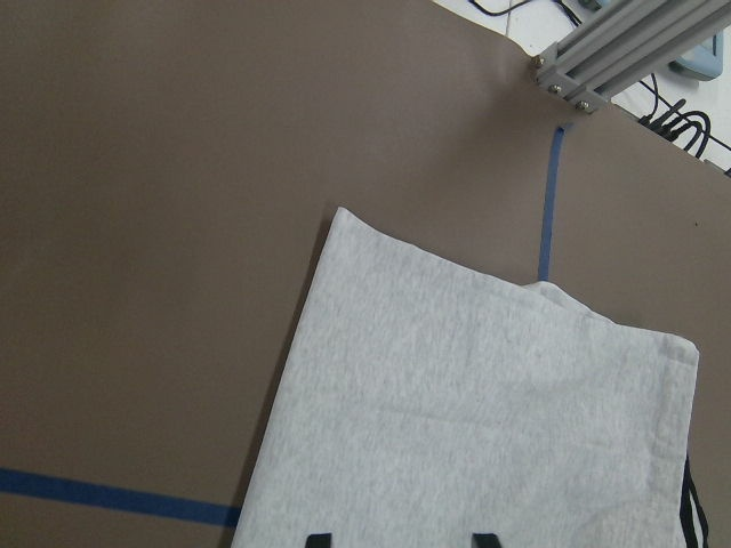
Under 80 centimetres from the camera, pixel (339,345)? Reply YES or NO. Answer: YES.
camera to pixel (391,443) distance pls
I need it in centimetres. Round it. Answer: About 32 centimetres.
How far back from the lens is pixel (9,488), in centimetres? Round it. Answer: About 24 centimetres.
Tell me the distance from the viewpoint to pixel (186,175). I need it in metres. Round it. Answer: About 0.31 metres.
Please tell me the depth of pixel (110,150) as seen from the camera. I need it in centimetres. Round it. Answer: About 29 centimetres.
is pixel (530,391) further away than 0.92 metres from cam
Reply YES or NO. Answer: NO.
